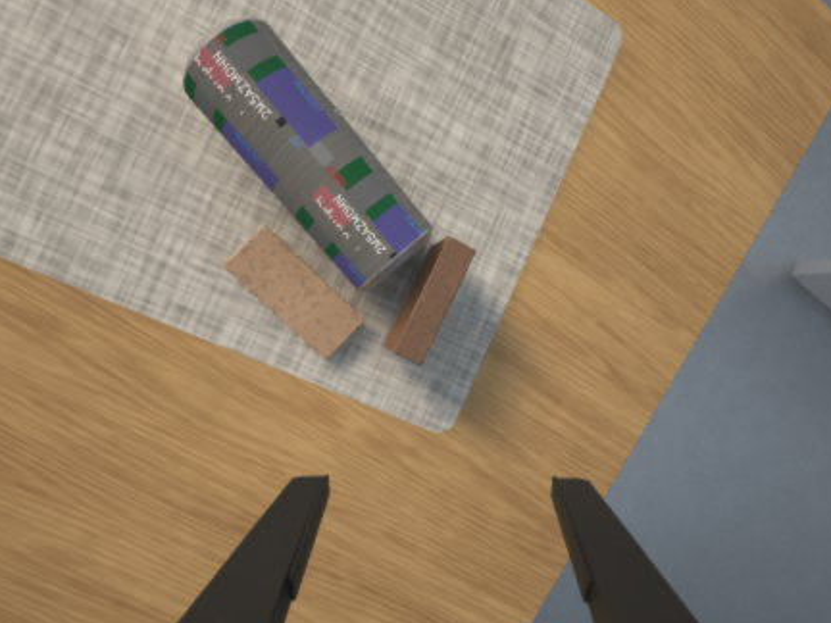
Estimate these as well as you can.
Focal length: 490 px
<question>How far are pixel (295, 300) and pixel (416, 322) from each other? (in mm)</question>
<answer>74 mm</answer>
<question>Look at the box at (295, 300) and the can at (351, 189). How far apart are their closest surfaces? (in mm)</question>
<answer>13 mm</answer>
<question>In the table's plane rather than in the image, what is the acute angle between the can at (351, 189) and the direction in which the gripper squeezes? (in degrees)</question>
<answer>49 deg</answer>
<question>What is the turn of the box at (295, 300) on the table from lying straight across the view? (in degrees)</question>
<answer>44 deg</answer>
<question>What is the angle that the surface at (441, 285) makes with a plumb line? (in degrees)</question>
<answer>89 deg</answer>
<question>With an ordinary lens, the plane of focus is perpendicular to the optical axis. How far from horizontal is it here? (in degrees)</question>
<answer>10 deg</answer>
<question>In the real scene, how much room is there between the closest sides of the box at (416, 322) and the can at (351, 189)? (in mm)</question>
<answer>5 mm</answer>
